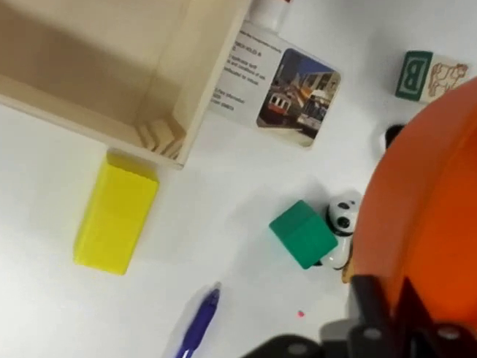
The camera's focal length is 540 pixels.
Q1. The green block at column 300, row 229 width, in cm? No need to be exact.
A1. Around 4 cm across.

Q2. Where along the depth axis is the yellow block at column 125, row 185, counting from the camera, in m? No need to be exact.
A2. 0.29 m, roughly.

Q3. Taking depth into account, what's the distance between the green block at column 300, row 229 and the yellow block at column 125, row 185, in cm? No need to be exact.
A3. Somewhere around 11 cm.

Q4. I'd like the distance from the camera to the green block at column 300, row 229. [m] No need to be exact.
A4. It's about 0.34 m away.

